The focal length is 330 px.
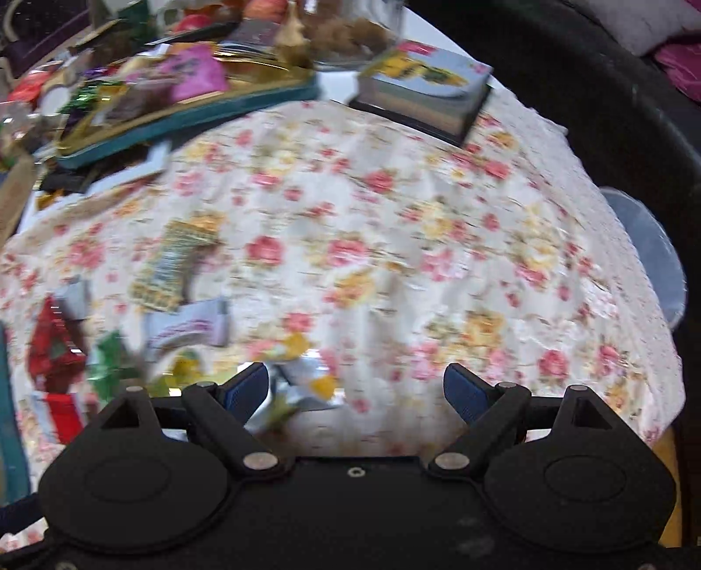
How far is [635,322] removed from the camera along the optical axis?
0.647 ft

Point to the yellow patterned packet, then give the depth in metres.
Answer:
(175,262), 0.191 metres

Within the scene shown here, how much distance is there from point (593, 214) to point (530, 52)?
53.6 centimetres

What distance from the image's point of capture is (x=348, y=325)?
196mm

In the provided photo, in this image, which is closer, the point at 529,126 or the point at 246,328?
the point at 246,328

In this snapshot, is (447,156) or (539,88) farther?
(539,88)

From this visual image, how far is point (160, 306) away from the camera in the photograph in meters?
0.185

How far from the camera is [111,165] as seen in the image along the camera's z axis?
0.241 m

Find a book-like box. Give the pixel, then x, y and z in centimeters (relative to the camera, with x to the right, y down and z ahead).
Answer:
(425, 91), at (5.8, -17.4, 24.9)

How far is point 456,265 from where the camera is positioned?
0.214 meters

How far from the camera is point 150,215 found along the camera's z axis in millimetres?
231

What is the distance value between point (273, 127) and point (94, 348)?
22.3 centimetres

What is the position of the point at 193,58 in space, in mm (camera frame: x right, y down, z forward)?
(-162, -224, 230)

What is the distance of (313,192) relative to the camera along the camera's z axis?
23.8 centimetres

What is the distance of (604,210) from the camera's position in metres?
0.244

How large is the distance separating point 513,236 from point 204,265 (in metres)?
0.227

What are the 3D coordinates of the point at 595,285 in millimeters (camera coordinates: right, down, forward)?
(189, -2, 212)

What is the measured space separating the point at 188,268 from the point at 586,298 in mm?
290

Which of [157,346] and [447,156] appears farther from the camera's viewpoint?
[447,156]
